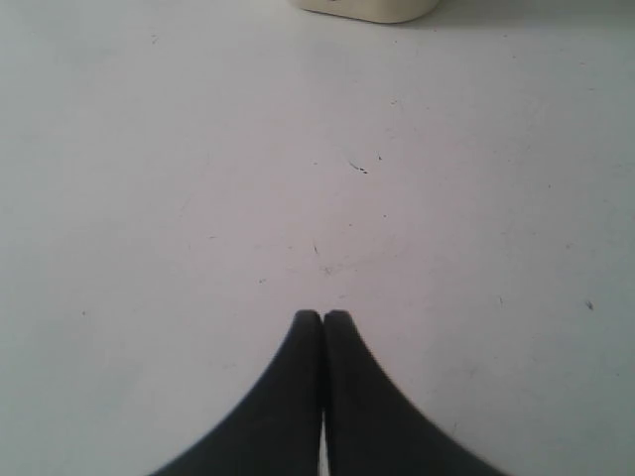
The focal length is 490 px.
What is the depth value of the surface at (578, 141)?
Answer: Its depth is about 32 centimeters.
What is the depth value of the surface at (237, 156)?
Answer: Its depth is about 34 centimeters.
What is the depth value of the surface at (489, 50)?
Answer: Its depth is about 40 centimeters.
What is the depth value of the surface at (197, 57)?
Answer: Its depth is about 43 centimeters.
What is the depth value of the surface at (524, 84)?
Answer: Its depth is about 37 centimeters.
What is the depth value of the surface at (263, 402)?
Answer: Its depth is about 8 centimeters.
